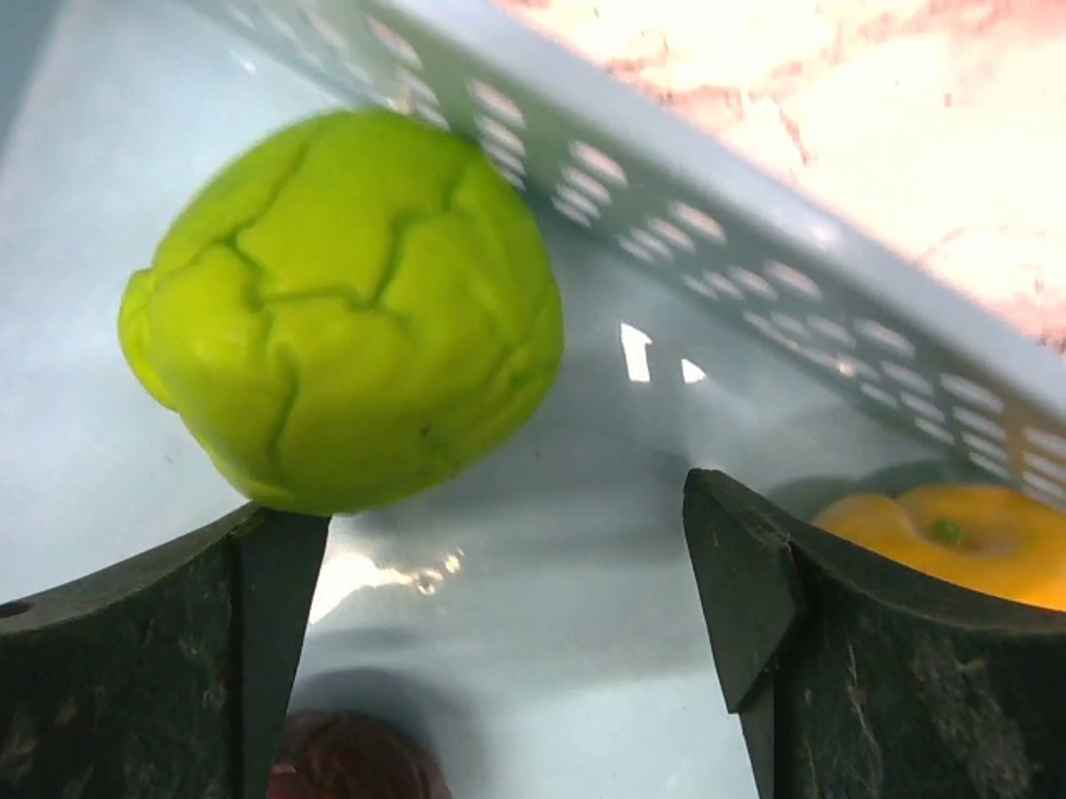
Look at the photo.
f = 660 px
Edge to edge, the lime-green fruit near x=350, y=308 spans 2.5 inches.
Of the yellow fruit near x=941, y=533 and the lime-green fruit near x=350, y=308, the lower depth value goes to the lime-green fruit.
